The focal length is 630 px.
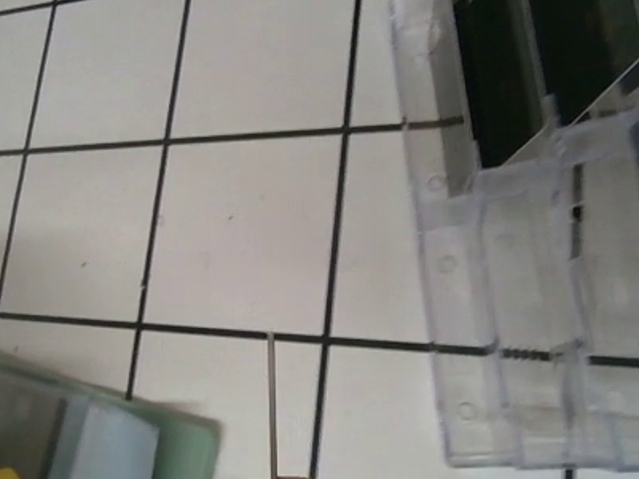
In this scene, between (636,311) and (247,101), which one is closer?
(636,311)

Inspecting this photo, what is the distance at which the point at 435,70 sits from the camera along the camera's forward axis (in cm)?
29.6

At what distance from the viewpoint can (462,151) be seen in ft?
0.861

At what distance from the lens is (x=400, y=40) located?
309mm

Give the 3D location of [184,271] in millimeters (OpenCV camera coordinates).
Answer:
(-68, 16, 313)

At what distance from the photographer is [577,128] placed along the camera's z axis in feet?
0.666

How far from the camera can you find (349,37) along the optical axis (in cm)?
31.8

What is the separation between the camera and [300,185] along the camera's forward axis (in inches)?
12.02

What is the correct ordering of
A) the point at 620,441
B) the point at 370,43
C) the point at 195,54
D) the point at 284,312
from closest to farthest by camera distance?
1. the point at 620,441
2. the point at 284,312
3. the point at 370,43
4. the point at 195,54

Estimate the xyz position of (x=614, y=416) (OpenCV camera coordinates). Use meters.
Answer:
(0.109, 0.066, 0.238)

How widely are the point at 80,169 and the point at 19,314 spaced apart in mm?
89

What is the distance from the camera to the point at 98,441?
296 mm

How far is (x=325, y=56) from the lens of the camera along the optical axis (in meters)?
0.320

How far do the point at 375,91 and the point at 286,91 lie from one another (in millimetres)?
46

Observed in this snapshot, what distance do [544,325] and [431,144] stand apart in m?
0.093

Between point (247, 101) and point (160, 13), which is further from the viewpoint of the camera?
point (160, 13)

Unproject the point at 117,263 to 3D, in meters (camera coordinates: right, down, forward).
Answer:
(-0.108, 0.013, 0.326)

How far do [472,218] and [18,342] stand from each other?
248 millimetres

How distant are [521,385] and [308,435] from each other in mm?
91

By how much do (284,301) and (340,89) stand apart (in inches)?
4.18

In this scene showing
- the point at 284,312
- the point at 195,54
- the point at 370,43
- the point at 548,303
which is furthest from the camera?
the point at 195,54

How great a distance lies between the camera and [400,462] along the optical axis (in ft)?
0.843
